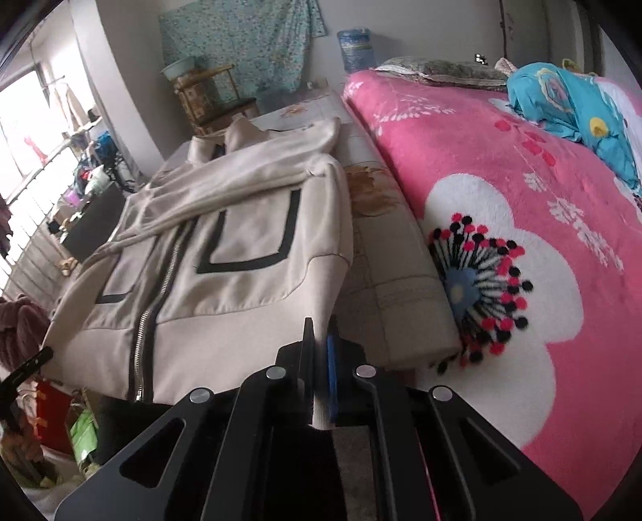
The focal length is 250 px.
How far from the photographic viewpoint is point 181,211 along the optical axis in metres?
0.347

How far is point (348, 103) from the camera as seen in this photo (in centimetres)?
63.8

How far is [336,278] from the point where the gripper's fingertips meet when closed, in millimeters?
38

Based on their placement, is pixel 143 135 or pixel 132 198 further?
pixel 143 135

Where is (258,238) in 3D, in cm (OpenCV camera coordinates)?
(-6.6, -3.2, 27.3)

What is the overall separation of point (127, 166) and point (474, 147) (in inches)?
97.74

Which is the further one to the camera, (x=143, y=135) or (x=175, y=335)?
(x=143, y=135)

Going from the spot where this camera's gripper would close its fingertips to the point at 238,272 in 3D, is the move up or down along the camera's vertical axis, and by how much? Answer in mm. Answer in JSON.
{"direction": "up", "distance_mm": 30}

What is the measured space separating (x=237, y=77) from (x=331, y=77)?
30.74 inches

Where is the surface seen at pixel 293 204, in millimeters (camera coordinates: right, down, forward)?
(-29, -76, 296)

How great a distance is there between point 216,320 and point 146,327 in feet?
0.345

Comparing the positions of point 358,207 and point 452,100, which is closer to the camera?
point 358,207

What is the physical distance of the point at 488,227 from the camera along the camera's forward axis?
177 mm

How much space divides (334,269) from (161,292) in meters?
0.233

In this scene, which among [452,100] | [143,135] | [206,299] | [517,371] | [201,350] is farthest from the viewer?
[143,135]

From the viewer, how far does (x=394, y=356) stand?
152 millimetres

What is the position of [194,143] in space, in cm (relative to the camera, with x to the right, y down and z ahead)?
(-28.7, -28.8, 47.7)

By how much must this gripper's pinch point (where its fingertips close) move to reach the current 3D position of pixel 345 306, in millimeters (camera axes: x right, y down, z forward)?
(20, -6, 56)

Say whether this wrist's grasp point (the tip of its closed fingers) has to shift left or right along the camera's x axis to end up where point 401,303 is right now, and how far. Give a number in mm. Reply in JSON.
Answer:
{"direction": "right", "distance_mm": 60}

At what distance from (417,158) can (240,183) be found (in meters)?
0.250

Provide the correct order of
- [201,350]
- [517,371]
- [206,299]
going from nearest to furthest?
1. [517,371]
2. [201,350]
3. [206,299]

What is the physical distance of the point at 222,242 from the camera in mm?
286

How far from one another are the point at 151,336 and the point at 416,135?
432 millimetres

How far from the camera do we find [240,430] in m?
0.054

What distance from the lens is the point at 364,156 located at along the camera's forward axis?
0.325m

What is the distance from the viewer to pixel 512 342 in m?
0.122

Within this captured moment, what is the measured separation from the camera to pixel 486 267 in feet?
0.527
